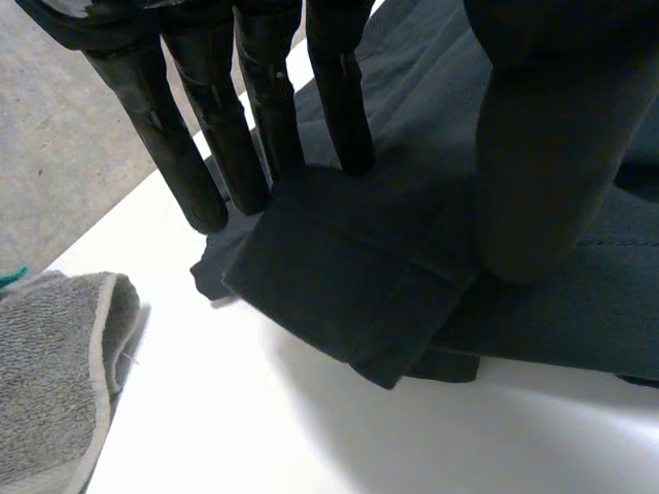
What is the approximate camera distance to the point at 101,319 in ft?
0.793

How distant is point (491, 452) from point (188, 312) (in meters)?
0.200

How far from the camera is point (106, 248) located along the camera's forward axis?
1.583 feet

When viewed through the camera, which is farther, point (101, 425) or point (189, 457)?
point (101, 425)

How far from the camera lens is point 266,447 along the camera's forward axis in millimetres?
168

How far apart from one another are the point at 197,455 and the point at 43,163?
56.4 cm

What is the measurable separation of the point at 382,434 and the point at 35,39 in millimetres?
662

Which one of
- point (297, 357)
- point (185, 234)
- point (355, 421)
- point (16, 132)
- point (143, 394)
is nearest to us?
point (355, 421)

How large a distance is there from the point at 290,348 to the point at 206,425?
0.177ft

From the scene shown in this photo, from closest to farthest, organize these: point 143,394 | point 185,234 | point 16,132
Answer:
point 143,394 → point 185,234 → point 16,132

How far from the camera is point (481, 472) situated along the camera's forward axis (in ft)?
0.446

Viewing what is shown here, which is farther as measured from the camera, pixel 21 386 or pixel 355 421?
pixel 21 386

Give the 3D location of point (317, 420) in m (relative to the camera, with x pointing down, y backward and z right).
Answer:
(0.072, -0.170, -0.005)

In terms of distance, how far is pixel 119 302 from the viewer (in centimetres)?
26.7

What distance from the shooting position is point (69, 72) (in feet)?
1.845

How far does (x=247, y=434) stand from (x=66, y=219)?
57.2 centimetres

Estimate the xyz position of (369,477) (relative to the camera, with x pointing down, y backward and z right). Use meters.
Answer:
(0.082, -0.145, 0.014)

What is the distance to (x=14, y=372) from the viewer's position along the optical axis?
0.231 m

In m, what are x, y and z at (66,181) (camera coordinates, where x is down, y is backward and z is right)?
(-0.102, -0.592, -0.390)

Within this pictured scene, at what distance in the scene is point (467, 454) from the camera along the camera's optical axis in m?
0.141

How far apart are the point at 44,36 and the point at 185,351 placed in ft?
1.798

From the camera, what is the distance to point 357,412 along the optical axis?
0.546 feet

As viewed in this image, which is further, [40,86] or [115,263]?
[40,86]
